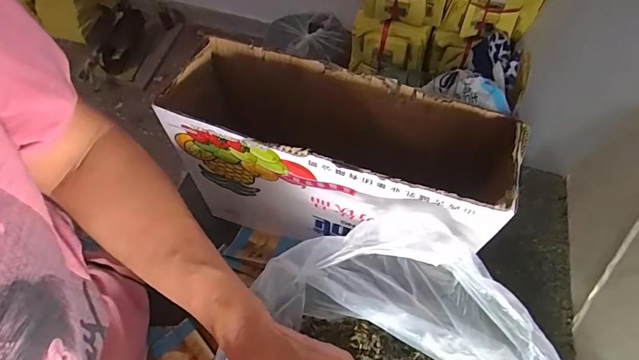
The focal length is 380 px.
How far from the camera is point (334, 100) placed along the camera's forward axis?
1.404ft

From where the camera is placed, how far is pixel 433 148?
431 millimetres

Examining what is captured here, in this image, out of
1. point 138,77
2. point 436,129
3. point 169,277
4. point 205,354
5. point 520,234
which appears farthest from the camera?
point 138,77

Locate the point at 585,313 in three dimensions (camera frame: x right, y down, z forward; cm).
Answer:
(34.2, 17.1, 49.2)

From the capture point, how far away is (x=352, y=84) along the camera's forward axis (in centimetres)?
40.2

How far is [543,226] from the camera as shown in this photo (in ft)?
1.925

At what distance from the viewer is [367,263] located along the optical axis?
15.26 inches

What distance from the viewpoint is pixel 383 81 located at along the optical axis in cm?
39.3

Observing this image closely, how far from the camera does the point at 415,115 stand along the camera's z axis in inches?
15.92

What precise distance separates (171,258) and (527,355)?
293 millimetres

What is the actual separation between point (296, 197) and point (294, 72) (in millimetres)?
137

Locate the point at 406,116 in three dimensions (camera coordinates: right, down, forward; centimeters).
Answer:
(9.4, -6.8, 41.0)

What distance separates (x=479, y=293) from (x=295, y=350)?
156 mm

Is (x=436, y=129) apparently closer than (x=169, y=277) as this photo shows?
No

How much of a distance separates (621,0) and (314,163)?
29.81 inches

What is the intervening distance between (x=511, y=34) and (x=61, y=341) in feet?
4.071

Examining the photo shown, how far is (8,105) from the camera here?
22.6 centimetres

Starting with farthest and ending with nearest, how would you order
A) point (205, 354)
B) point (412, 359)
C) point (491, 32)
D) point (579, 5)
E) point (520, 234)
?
point (491, 32) → point (579, 5) → point (520, 234) → point (205, 354) → point (412, 359)

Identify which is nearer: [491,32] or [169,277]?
[169,277]

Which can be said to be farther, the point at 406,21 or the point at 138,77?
the point at 138,77

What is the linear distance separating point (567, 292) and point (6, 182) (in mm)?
634

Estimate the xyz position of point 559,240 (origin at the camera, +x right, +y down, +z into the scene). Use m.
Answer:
(0.365, 0.092, 0.583)

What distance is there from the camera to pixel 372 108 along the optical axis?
0.416 m
